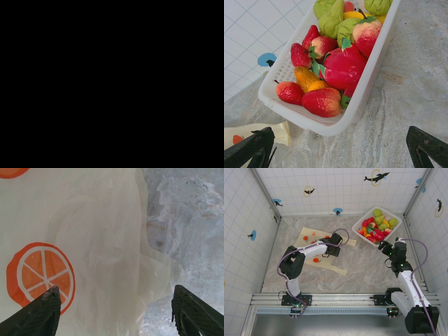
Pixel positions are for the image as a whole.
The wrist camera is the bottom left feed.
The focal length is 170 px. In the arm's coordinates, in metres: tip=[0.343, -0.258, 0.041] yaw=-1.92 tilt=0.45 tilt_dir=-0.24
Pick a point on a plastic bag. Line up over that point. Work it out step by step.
Plastic bag: at (97, 219)
Spot straight below the gripper: (118, 278)
Offset right in the picture ≈ -0.015 m
Offset up in the picture ≈ 0.045 m
Picture right, in the arm's axes = (cos(yaw), sin(yaw)) = (cos(-1.92), sin(-1.92)) = (-0.342, -0.940)
Picture up, in the arm's axes = (-sin(yaw), cos(yaw)) = (0.940, -0.342)
Move = offset right × picture right + offset up × picture up = -0.015 × (-0.342, -0.940) + 0.045 × (0.940, -0.342) = (0.047, -0.001) m
New position = tip + move = (0.343, -0.258) + (0.047, -0.001) = (0.390, -0.259) m
Distance to move = √(0.047² + (-0.001)²) = 0.047 m
Already lined up (within 0.02 m)? 0.047 ≥ 0.02, so no
